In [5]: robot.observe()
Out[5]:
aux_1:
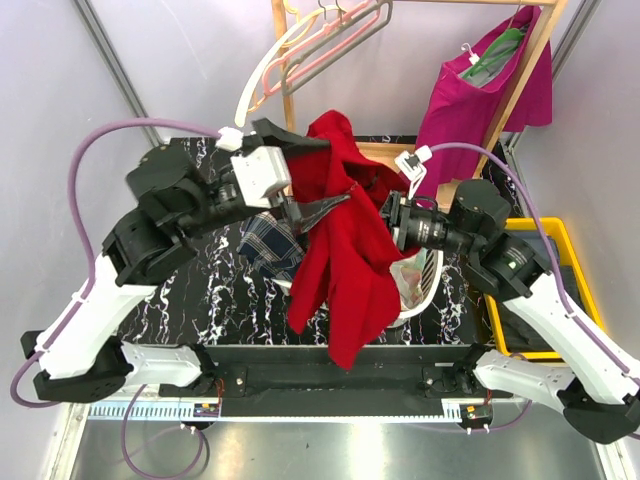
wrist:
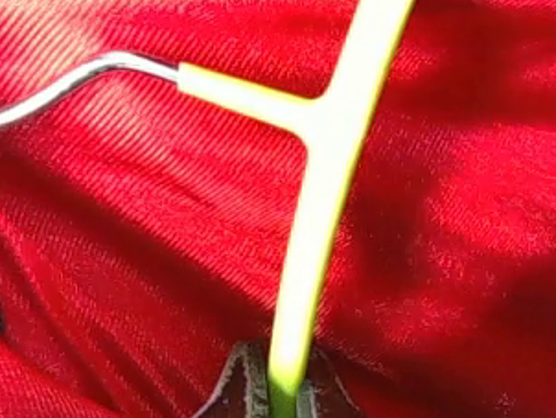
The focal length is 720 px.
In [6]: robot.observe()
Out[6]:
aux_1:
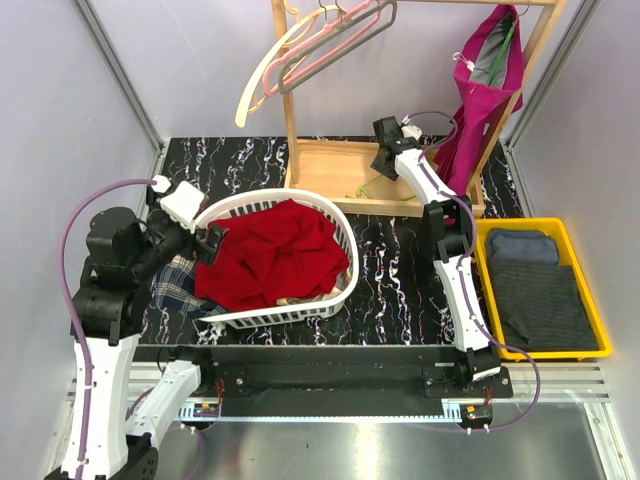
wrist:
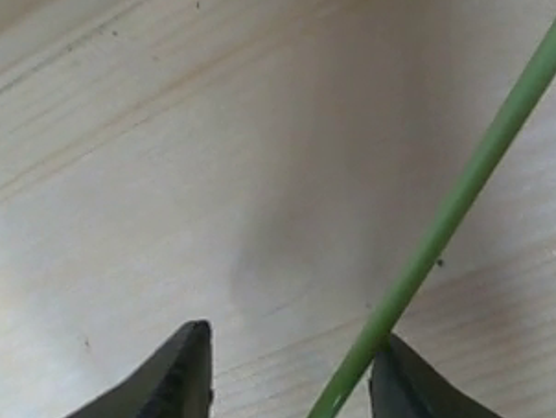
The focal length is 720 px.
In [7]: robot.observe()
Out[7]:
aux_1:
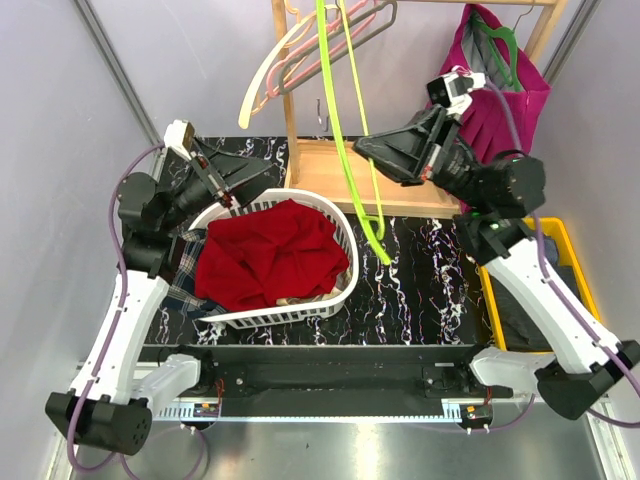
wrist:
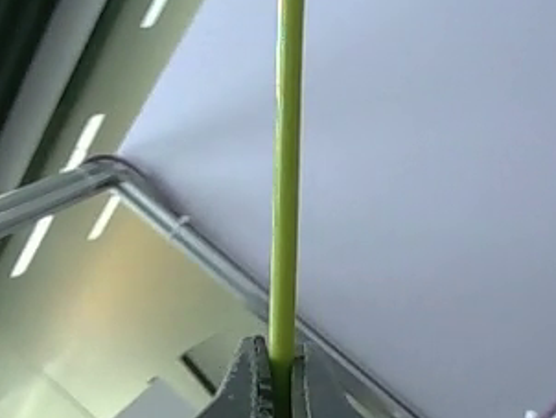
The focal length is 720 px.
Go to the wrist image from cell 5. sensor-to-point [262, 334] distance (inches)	5.5
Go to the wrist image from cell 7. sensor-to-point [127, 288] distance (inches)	120.6
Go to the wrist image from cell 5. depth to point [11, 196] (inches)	5.5
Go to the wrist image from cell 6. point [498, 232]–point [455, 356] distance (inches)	1.1
